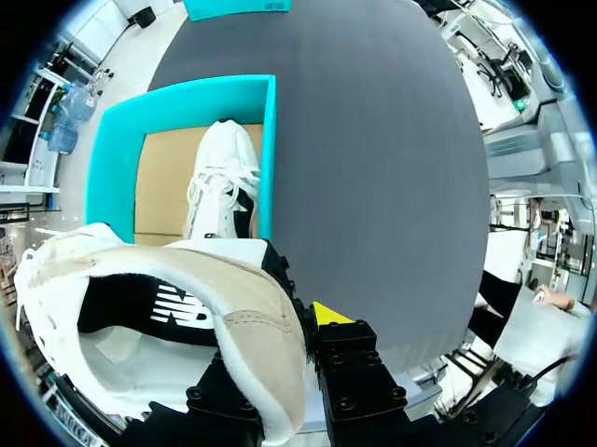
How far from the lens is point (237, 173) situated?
23.4 centimetres

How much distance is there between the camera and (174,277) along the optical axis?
0.07m

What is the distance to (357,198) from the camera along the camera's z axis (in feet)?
1.15

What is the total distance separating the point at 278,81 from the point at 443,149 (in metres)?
0.42

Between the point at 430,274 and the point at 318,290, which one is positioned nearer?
the point at 318,290

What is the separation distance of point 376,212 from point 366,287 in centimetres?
14.8

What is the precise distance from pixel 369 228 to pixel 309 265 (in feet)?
0.44

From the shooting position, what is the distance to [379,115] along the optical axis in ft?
1.12

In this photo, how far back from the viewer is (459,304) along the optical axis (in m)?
0.41

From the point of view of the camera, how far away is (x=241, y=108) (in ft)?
0.84

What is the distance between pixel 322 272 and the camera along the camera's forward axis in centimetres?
35.2

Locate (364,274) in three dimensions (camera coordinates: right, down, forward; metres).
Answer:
(0.131, 0.089, 0.362)

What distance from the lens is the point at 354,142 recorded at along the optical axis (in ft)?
1.12

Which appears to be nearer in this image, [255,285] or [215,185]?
[255,285]

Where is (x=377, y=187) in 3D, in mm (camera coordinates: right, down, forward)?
(154, -79, 351)

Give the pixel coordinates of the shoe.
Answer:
(187,318)

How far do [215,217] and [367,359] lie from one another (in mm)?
212

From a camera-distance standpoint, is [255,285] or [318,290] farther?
[318,290]
